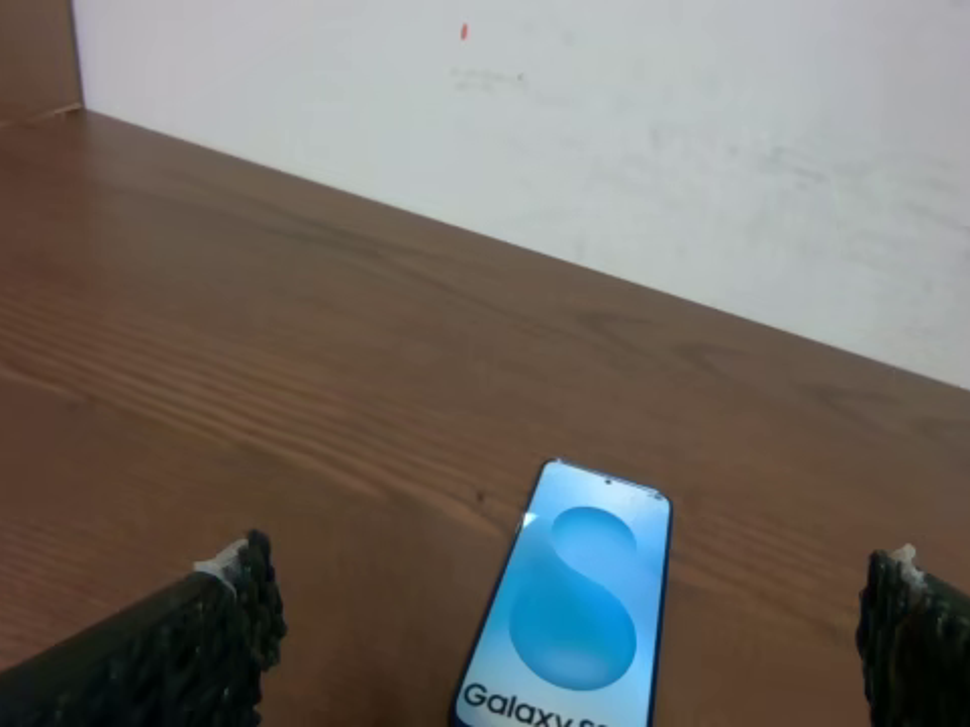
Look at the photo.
> How far off is the phone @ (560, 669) from whoever took this picture? Give it in metres.
about 0.259 meters
> What left-right shift would put the TCP in line with the phone? Give it in metres.
left: 0.006 meters
